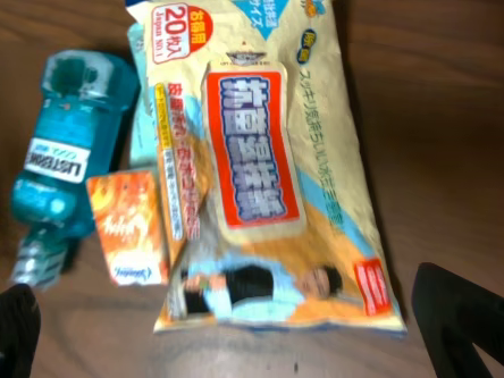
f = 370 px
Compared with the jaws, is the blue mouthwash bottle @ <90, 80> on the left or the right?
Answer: The blue mouthwash bottle @ <90, 80> lies to the gripper's left.
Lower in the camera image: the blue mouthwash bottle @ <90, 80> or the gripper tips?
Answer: The gripper tips are lower in the camera image.
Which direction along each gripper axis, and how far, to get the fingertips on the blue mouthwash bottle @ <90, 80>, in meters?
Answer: Using the gripper's own axes, the move from the fingertips to the blue mouthwash bottle @ <90, 80> is 0.088 meters to the left, 0.024 meters up and 0.188 meters forward.
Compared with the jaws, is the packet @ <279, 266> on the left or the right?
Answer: The packet @ <279, 266> lies to the gripper's right.
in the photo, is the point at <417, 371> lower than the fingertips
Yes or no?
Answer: Yes.
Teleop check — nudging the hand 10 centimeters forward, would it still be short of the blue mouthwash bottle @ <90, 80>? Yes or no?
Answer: yes
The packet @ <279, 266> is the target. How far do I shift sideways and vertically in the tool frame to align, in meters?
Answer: To line the gripper up with the packet @ <279, 266> in its own frame, it should move 0.032 meters to the right and 0.046 meters down.
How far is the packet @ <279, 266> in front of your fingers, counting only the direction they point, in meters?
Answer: Moving straight along its axis, the tool tip reaches the level of the packet @ <279, 266> after 0.075 meters.
